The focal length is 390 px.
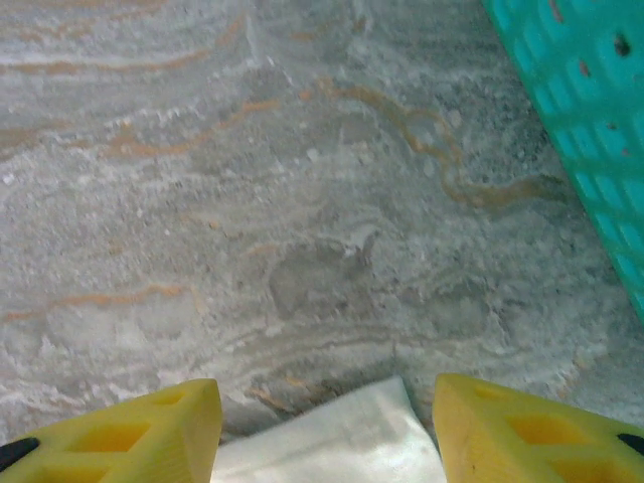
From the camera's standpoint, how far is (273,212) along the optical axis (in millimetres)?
115

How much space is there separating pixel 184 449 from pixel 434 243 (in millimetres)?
79

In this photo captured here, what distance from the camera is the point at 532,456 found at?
5.7 cm

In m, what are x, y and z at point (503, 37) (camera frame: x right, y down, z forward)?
(0.045, -0.052, 0.098)

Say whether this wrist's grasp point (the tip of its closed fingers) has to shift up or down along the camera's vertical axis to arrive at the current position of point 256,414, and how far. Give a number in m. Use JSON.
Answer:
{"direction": "down", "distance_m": 0.019}

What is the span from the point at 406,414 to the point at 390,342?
0.021 m

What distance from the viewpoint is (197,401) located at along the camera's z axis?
7.8 cm

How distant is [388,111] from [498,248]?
0.160ft

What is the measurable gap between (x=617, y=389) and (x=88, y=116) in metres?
0.174

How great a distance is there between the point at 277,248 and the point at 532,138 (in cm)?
7.7

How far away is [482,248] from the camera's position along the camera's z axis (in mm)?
110

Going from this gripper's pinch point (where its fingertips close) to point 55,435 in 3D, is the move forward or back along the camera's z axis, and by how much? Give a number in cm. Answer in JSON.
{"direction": "back", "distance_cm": 2.9}

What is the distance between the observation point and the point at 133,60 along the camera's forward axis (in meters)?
0.115

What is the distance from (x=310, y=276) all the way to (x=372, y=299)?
19mm

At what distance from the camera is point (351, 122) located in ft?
0.361

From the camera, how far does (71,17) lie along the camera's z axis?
0.115 m

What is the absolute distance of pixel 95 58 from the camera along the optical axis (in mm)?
116

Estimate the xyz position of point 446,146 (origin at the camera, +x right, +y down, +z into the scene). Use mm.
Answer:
(34, -26, 108)

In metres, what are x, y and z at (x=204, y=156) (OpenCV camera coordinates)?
(-0.035, -0.025, 0.116)

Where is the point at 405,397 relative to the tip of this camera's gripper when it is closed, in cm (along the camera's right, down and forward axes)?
(2.3, 1.1, 2.3)

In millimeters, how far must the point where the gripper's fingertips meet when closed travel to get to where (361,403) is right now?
28

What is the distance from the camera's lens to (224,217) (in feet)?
0.384
